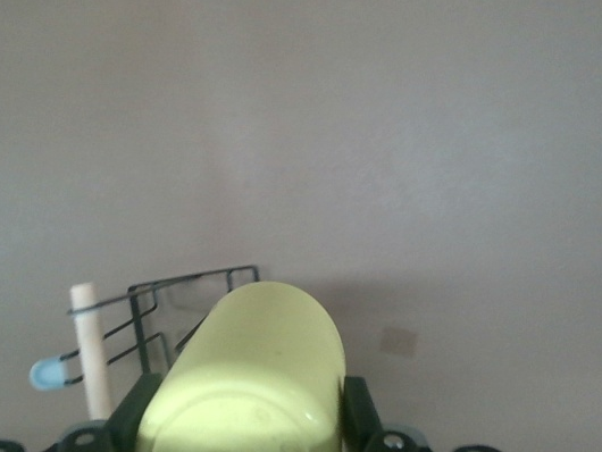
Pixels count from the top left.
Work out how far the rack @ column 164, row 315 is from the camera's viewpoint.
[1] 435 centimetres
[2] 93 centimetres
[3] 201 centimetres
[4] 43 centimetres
[4]
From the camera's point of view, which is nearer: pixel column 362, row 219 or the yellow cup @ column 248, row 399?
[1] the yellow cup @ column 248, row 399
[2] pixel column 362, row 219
[1]
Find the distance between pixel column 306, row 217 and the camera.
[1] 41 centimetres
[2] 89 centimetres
[1]
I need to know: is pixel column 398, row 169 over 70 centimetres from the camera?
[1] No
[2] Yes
[1]
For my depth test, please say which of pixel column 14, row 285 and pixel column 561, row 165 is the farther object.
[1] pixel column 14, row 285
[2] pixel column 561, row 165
[1]
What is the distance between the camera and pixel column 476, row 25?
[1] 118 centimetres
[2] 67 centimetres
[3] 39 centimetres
[3]
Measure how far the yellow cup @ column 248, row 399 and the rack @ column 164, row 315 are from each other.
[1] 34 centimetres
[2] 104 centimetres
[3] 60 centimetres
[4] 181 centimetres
[1]
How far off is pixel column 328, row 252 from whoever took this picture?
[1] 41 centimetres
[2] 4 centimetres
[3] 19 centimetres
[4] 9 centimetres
[1]
